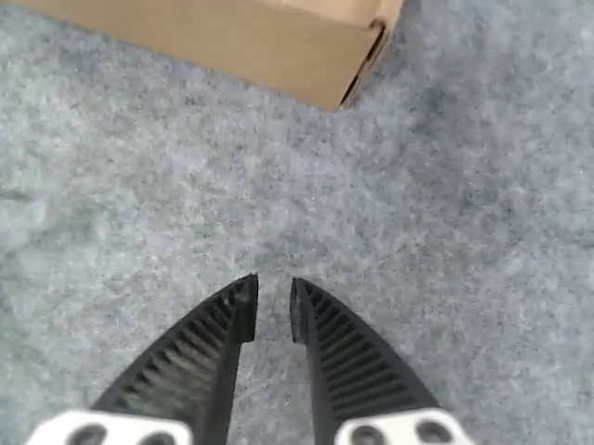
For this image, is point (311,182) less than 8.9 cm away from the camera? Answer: no
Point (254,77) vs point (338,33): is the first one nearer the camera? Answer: no
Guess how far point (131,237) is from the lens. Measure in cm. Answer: 15.6 cm
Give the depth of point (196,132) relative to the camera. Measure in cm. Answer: 16.1 cm
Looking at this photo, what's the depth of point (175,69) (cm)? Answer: 16.3 cm
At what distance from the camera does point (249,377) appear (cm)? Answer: 15.6 cm
